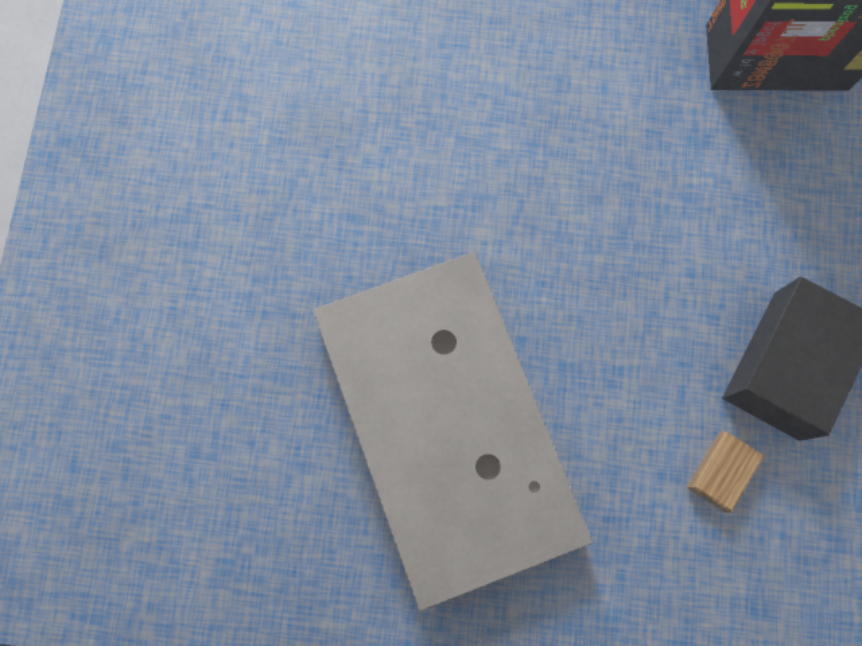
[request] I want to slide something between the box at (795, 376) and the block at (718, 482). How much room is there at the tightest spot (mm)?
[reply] 20
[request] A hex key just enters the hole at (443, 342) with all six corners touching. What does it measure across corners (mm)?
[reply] 15
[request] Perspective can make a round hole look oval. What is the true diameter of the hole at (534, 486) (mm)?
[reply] 7
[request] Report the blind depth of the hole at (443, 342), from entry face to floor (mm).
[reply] 11
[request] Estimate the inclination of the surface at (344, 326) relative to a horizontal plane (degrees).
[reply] 0
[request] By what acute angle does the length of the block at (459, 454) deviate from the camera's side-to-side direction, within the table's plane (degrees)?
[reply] 69
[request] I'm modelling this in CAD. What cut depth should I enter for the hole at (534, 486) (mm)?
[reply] 3
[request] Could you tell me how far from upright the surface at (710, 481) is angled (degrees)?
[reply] 90
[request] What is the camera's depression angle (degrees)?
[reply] 77
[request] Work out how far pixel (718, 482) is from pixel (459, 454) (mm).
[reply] 151
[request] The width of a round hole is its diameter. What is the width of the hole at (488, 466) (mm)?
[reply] 15
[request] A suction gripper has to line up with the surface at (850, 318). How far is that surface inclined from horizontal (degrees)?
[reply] 0
